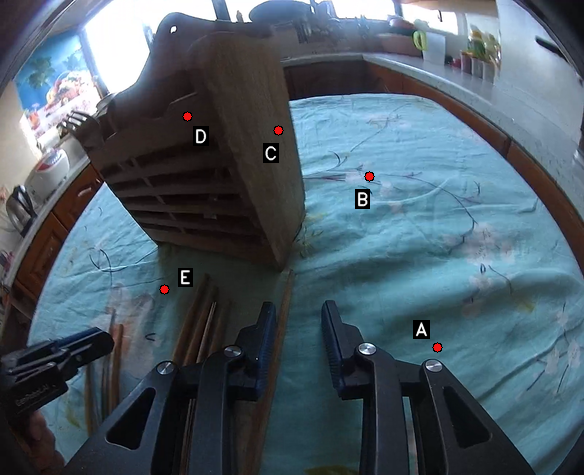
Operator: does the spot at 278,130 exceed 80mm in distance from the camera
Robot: Yes
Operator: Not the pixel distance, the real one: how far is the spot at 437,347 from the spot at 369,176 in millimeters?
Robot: My estimate is 153mm.
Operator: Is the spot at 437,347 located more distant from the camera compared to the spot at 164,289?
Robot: No
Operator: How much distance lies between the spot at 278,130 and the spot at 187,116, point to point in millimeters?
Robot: Around 51mm, point to point.
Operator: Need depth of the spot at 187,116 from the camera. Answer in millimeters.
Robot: Roughly 70mm.
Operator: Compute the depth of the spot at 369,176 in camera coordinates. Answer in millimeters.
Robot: It's 190mm away.
